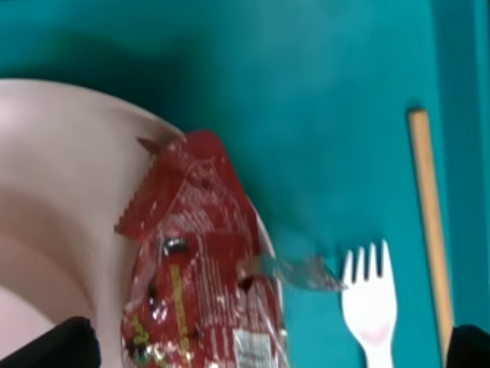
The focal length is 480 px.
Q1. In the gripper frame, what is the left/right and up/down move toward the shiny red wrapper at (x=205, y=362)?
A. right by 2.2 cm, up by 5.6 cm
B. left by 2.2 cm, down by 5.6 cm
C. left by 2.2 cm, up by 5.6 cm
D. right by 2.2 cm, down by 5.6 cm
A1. B

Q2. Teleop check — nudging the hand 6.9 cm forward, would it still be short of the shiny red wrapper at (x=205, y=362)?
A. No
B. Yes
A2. A

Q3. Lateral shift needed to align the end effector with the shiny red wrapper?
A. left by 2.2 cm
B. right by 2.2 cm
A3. A

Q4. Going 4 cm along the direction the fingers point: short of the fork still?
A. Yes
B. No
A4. A

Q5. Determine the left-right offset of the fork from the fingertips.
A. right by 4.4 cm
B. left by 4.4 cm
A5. A

